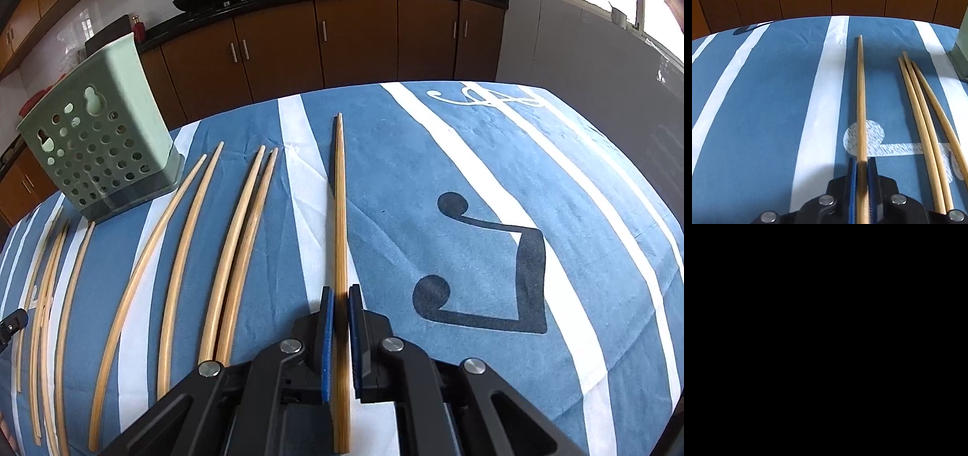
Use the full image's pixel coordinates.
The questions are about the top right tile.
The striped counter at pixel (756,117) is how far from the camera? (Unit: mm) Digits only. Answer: 163
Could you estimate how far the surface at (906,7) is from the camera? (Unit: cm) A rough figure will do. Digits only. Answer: 109
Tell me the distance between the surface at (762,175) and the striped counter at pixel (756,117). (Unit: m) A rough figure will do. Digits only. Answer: 0.06
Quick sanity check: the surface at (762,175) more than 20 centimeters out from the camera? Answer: nope
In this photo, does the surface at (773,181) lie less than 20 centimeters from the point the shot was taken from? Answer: yep
